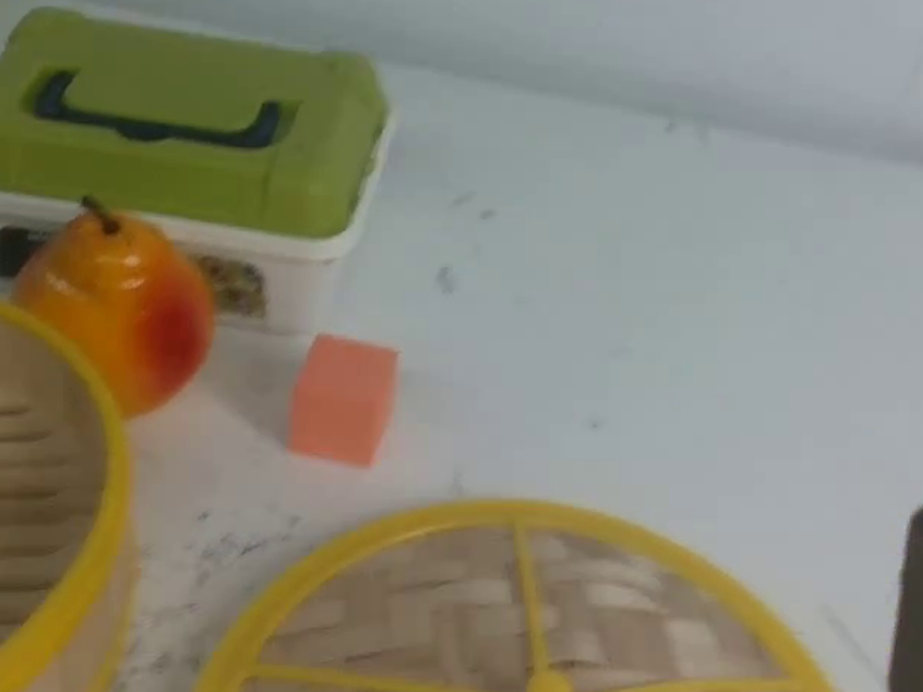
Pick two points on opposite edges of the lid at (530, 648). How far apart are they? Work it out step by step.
Physical span ≈ 20.2 cm
Edge pixels: (218, 648), (802, 648)
Span in the image = 802 - 218 = 584 px
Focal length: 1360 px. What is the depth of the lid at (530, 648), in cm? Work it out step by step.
Depth = focal length * physical span / span in the image = 1360 * 20.2 / 584 = 47.0 cm
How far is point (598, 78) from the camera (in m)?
0.836
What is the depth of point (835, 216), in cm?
74.3
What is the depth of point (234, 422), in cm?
57.6
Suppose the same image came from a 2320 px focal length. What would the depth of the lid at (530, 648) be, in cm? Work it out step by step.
Depth = focal length * physical span / span in the image = 2320 * 20.2 / 584 = 80.2 cm
